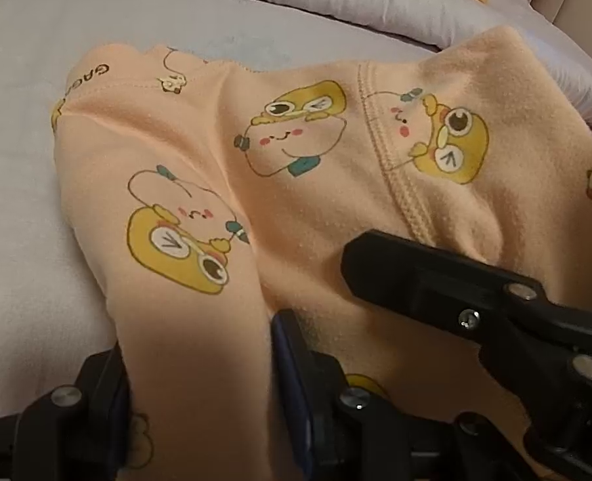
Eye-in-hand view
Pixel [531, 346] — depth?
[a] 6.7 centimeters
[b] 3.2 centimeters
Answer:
[a] 6.7 centimeters
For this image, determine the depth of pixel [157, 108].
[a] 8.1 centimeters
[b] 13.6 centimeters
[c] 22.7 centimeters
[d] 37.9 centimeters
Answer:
[b] 13.6 centimeters
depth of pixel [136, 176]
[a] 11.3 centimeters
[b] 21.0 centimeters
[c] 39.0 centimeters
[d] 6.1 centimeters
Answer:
[a] 11.3 centimeters
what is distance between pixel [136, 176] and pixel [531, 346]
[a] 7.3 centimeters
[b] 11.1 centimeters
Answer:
[b] 11.1 centimeters
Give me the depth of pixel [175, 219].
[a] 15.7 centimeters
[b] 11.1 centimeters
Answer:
[b] 11.1 centimeters
